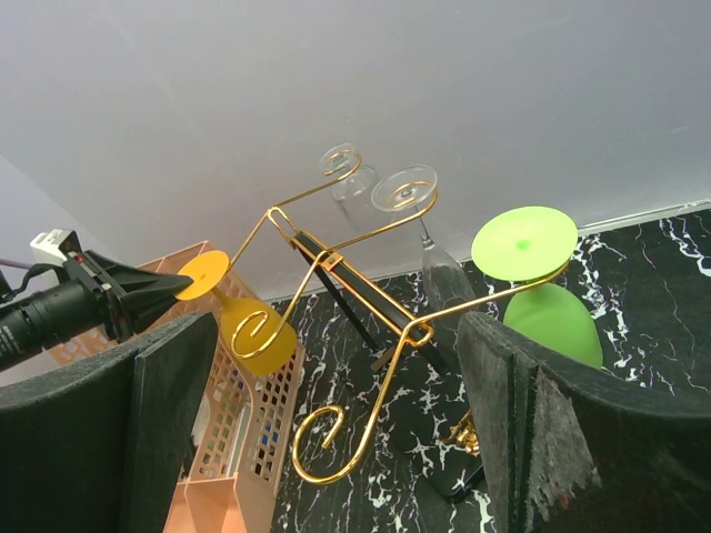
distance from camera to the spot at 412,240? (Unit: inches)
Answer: approx. 30.3 inches
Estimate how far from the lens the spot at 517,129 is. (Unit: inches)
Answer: approx. 24.1 inches
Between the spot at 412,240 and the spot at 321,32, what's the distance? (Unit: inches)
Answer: approx. 14.1 inches
